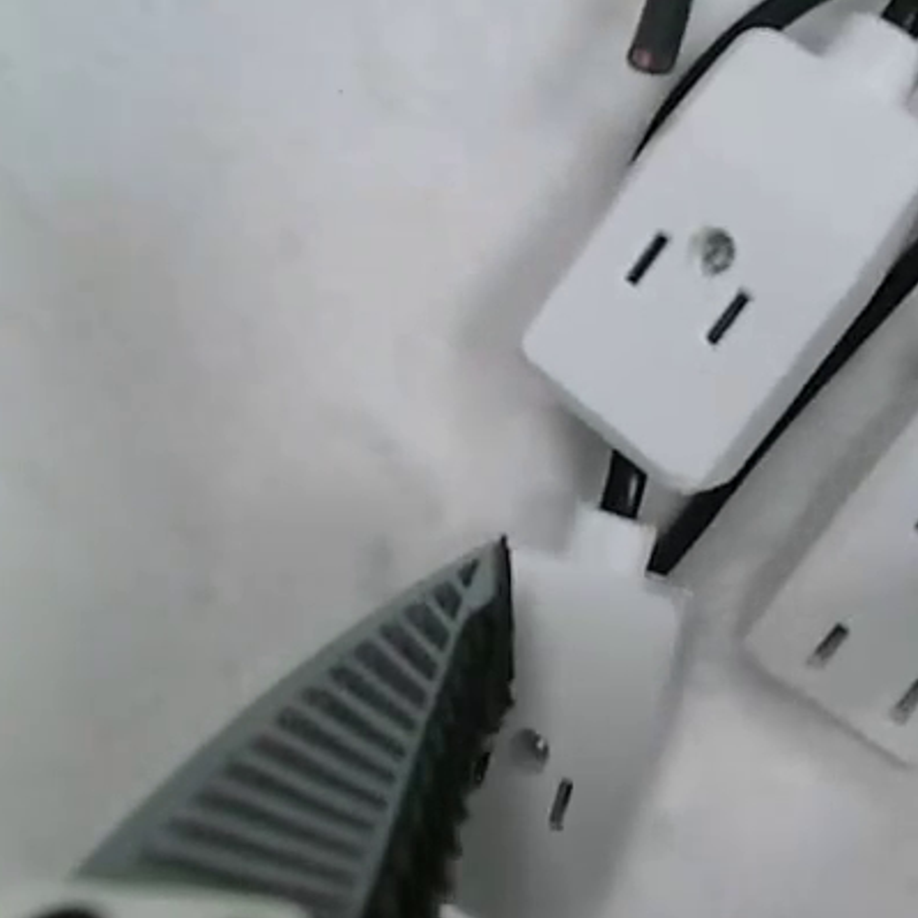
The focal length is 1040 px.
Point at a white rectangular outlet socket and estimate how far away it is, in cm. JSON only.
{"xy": [760, 222], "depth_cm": 11.8}
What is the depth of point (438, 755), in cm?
9.8
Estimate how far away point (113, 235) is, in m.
0.139
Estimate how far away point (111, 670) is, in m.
0.160
